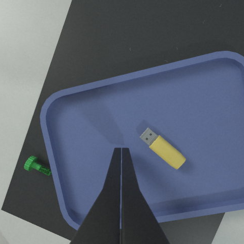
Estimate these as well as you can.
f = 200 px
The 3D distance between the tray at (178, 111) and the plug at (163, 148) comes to 4 cm.
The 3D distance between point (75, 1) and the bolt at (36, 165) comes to 16 cm.
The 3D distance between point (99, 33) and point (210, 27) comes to 10 cm.
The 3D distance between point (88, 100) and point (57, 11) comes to 9 cm.
